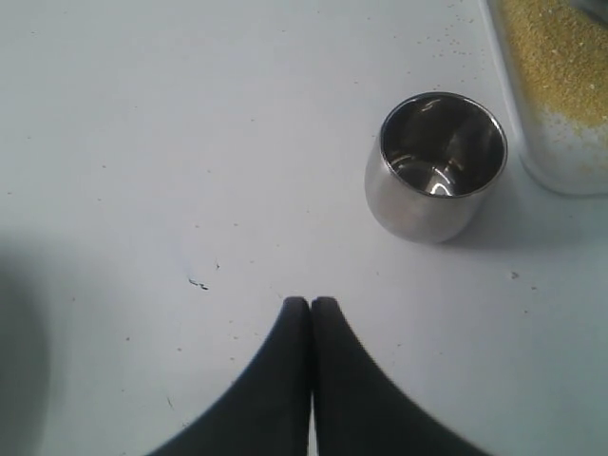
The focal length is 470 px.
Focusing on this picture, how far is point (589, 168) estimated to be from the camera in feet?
1.075

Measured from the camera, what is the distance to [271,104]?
1.178ft

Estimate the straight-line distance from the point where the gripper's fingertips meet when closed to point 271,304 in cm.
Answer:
17.6

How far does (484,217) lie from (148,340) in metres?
0.230

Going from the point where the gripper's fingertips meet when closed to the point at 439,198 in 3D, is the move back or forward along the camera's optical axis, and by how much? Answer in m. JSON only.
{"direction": "forward", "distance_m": 0.121}

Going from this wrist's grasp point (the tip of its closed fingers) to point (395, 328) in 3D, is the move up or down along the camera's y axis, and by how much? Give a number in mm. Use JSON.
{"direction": "down", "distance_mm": 42}

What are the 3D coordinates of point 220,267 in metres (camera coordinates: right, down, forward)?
(-0.053, 0.039, 0.303)

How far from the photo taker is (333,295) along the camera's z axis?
293 millimetres

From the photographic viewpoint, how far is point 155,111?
35.8 cm

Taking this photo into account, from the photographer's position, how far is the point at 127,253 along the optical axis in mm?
309

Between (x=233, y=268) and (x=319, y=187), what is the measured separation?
0.082 meters

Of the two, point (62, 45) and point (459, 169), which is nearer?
point (459, 169)

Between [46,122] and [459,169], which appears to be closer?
[459,169]

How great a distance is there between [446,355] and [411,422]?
229 millimetres

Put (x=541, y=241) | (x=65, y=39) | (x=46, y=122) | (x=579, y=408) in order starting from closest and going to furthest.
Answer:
(x=579, y=408)
(x=541, y=241)
(x=46, y=122)
(x=65, y=39)

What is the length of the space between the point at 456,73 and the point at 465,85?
0.013 metres

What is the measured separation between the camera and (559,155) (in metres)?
0.333

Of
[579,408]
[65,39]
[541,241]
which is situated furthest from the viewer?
[65,39]

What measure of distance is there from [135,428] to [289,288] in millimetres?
116

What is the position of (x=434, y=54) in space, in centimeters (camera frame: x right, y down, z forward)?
(10.6, -12.2, 37.6)

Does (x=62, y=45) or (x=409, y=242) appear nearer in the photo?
(x=409, y=242)

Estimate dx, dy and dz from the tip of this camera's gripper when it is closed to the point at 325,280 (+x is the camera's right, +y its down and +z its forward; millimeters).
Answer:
(13, 15, 178)

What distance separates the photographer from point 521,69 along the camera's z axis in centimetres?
36.6

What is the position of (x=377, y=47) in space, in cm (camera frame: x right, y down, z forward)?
(6.1, -13.0, 38.1)

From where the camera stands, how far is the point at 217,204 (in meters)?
0.323

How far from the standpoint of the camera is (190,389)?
271 millimetres

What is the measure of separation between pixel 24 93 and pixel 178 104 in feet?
0.398
